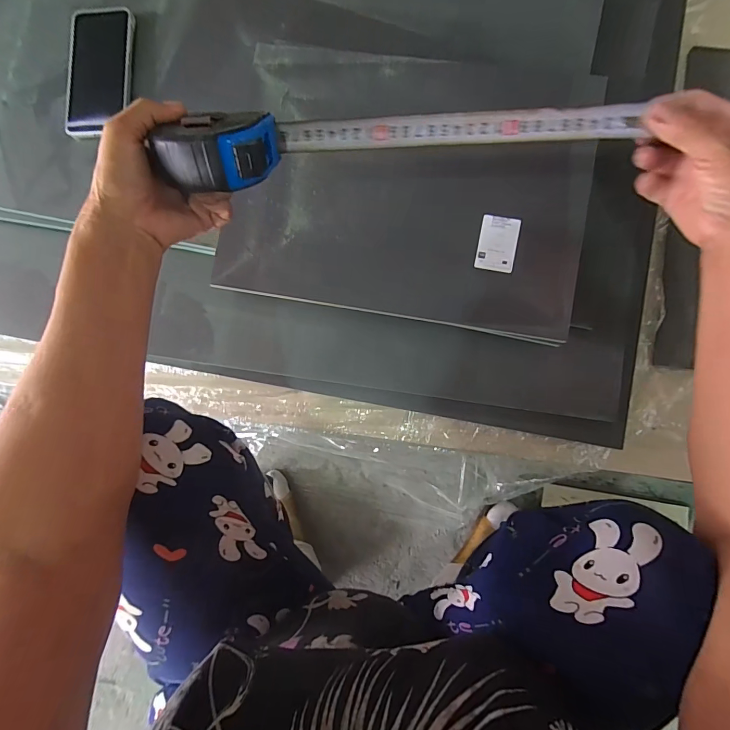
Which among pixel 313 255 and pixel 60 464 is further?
pixel 313 255

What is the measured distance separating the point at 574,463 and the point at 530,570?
0.235 metres

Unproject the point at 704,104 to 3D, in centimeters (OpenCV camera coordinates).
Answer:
(24.2, -18.5, 28.0)

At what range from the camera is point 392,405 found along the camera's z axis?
0.496m

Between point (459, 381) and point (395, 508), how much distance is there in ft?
0.866

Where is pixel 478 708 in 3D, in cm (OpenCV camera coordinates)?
(6.2, 18.9, 21.7)

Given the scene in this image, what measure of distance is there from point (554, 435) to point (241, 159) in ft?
1.414

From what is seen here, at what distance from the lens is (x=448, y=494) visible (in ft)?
2.027

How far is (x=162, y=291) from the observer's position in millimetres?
502

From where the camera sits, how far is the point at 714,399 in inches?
11.29

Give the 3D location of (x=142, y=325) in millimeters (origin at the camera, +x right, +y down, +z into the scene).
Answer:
(-164, -29, 291)

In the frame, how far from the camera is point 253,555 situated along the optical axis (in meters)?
0.341

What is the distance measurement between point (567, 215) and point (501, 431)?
0.256 meters

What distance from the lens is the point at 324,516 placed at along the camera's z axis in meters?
0.635

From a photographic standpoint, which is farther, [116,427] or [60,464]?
[116,427]

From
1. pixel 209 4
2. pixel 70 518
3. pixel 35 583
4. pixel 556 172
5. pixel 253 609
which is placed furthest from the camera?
pixel 209 4

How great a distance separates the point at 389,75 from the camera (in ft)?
1.469

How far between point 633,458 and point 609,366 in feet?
0.387

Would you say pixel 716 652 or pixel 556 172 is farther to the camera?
pixel 556 172

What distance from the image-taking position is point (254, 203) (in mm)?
454

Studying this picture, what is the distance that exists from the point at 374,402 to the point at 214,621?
275mm

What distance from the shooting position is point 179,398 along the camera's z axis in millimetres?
512

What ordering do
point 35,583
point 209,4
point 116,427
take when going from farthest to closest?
point 209,4, point 116,427, point 35,583
